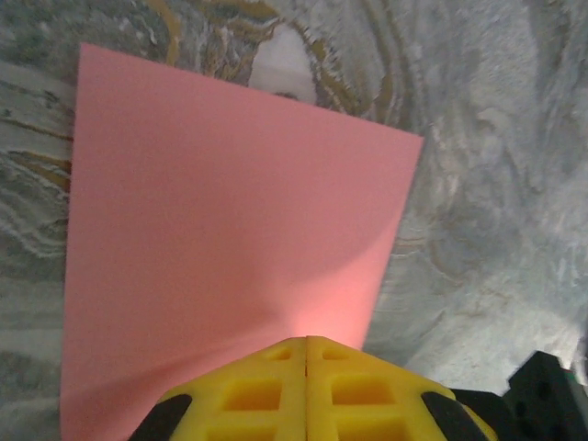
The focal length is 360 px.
Range to point (25, 404) (inches)?
2.8
Looking at this photo, what's the depth of point (115, 244) (inches)?
2.9
Estimate the camera's range to point (153, 171). (Unit: inches)
3.0
When you look at this photo, can you tell me which of the two, point (295, 342) or point (565, 424), is positioned farther away from the camera that took it?
point (565, 424)
What distance separates point (261, 78) from the camera (inches)?
3.4
distance point (565, 424) and point (295, 342)
(Unit: inches)
4.1
For this image, determine the depth of point (344, 119). (Unit: inches)
4.2
